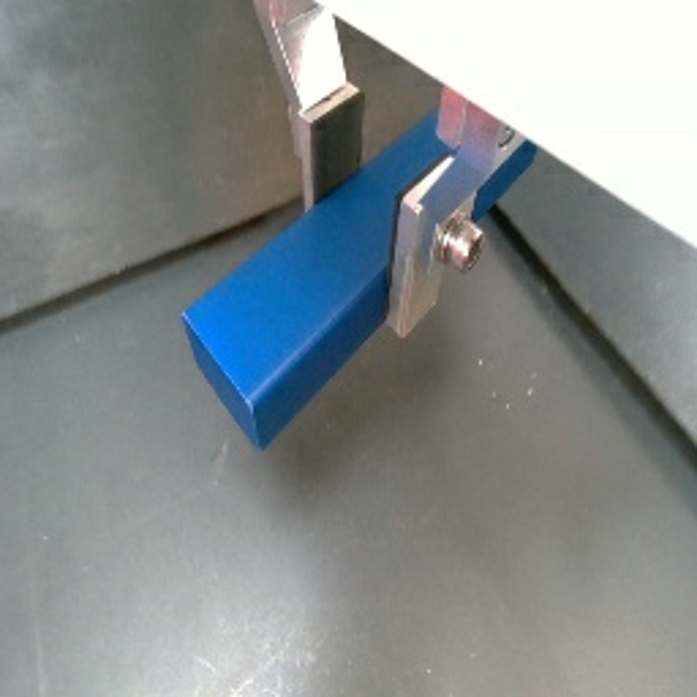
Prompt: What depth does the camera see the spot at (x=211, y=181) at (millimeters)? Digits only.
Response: 220

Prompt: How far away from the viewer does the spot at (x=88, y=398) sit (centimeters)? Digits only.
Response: 18.8

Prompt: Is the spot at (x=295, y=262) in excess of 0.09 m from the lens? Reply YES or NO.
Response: YES.

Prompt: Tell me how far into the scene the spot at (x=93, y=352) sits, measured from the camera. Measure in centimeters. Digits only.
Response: 19.9

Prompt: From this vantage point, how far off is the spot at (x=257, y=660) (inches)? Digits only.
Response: 5.8

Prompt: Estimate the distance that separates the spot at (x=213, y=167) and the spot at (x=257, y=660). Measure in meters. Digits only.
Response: 0.173

